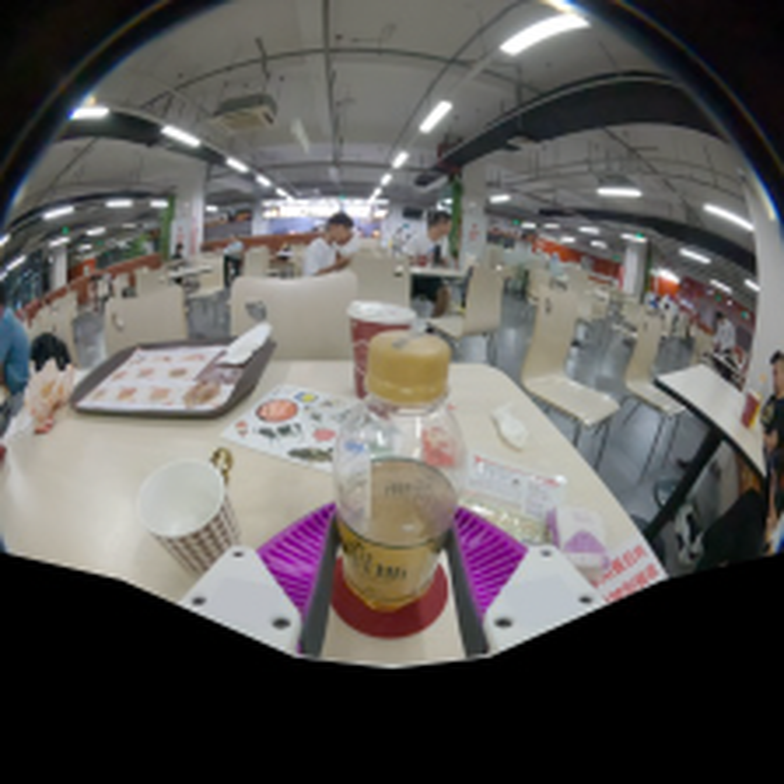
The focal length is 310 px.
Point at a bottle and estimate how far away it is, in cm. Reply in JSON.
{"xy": [397, 463], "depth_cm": 9.6}
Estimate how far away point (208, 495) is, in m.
0.21
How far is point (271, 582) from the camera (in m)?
0.07
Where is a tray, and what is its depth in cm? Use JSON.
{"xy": [257, 362], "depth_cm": 45.6}
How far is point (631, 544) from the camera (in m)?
0.21
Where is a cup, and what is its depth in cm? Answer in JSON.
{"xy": [183, 505], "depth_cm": 20.1}
